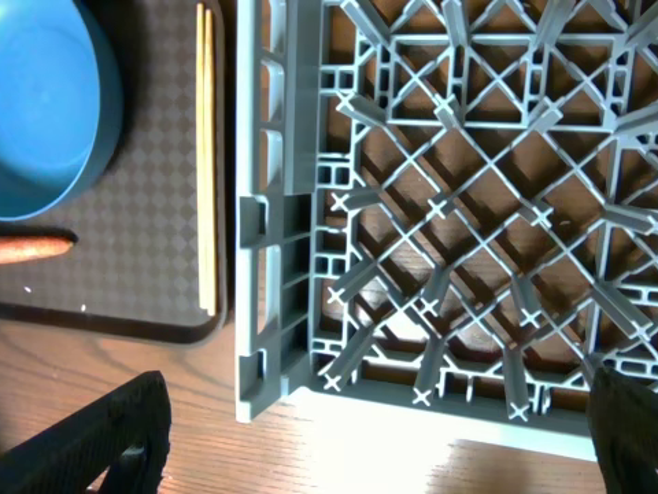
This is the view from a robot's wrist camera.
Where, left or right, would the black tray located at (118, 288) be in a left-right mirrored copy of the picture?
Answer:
Right.
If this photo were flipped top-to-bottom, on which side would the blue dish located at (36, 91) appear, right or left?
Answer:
Left.
